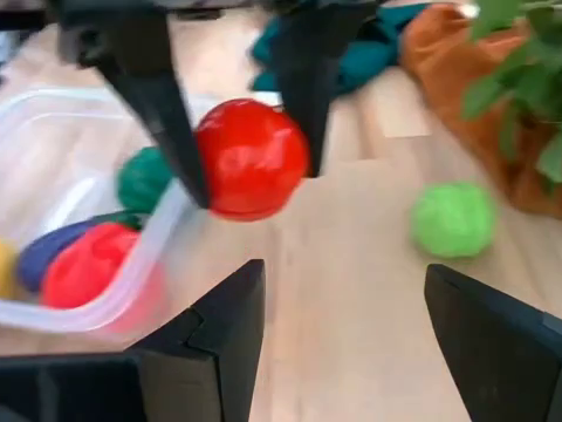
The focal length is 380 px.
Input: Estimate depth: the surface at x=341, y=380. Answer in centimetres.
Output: 19.9
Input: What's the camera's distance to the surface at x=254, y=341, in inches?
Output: 3.5
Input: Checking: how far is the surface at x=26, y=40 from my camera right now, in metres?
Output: 0.526
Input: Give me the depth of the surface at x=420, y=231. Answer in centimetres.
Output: 22.6
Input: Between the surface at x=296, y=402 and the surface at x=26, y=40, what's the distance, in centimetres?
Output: 57.8
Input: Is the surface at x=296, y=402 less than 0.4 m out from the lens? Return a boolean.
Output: True
